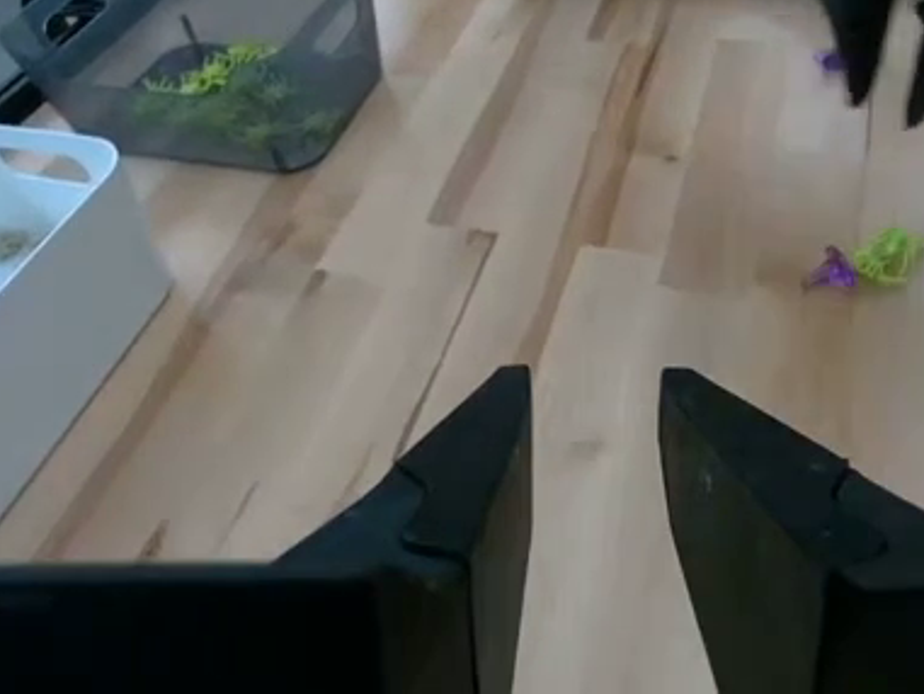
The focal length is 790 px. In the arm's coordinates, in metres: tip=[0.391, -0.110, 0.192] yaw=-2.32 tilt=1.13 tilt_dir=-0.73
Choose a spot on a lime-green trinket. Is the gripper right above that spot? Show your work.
Lime-green trinket: at (891, 258)
Spot straight below the gripper: below the image
Gap right in the image ~ 0.152 m
Gap up in the image ~ 0.198 m
Image right, in the arm's axes = (cos(yaw), sin(yaw)) = (cos(-2.32), sin(-2.32)) = (-0.681, -0.732)
Image up, in the arm's axes = (-sin(yaw), cos(yaw)) = (0.732, -0.681)
Move = gap right * image right + gap up * image up = 0.152 * (-0.681, -0.732) + 0.198 * (0.732, -0.681) = (0.041, -0.246) m
Goal = tip + move = (0.391, -0.110) + (0.041, -0.246) = (0.432, -0.356) m
Length of the move = sqrt(0.041**2 + (-0.246)**2) = 0.249 m
Lined up (within 0.02 m)? 0.249 >= 0.02, so no
